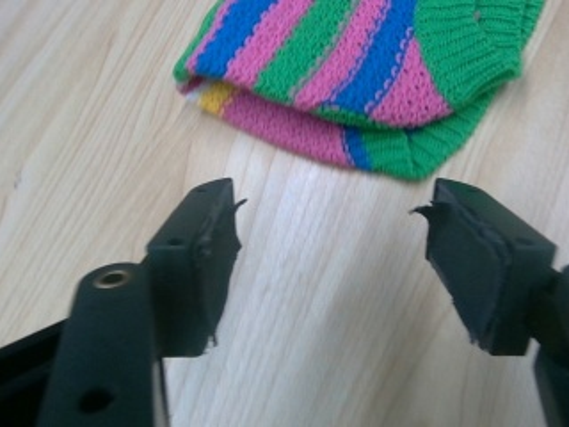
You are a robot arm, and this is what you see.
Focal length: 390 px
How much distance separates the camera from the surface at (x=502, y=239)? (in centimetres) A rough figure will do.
7 centimetres.

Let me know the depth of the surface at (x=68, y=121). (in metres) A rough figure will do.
0.22 metres.

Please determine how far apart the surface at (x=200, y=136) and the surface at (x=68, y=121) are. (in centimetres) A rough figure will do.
9 centimetres.

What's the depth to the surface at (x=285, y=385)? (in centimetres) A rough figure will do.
13 centimetres.

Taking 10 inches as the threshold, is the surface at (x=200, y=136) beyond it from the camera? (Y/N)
N.

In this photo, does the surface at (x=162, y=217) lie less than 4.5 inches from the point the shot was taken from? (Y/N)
N.

